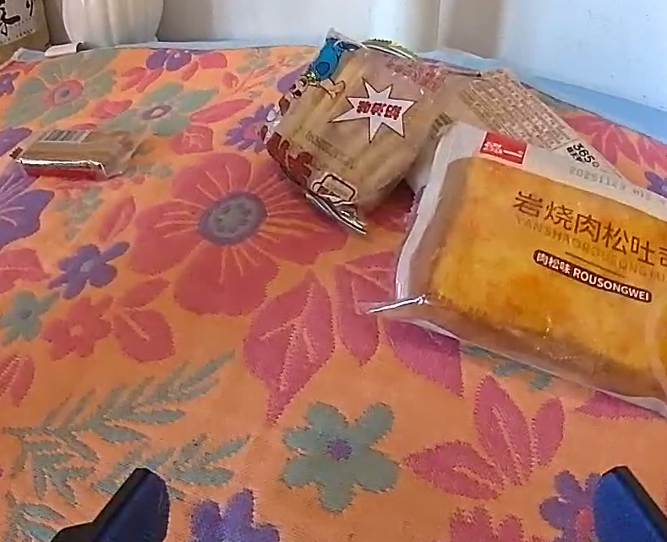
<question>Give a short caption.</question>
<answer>Packaged snacks on a floral cloth</answer>
<question>what depth is point (551,361) at</question>
<answer>Approx. 15.2 centimetres</answer>
<question>Can you tell me which is farther away, point (231,374) or point (164,194)?</question>
<answer>Point (164,194)</answer>
<question>Is point (101,100) in front of point (281,396), as seen from the camera? Answer yes or no.</question>
<answer>No</answer>
<question>What depth does the camera see the meat-floss toast pack located at (574,281) at?</question>
<answer>Approx. 15.3 centimetres</answer>
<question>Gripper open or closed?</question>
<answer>Open</answer>
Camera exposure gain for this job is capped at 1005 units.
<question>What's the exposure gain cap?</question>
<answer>1005 units</answer>
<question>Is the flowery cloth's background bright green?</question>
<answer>No, the cloth's background is orange.</answer>
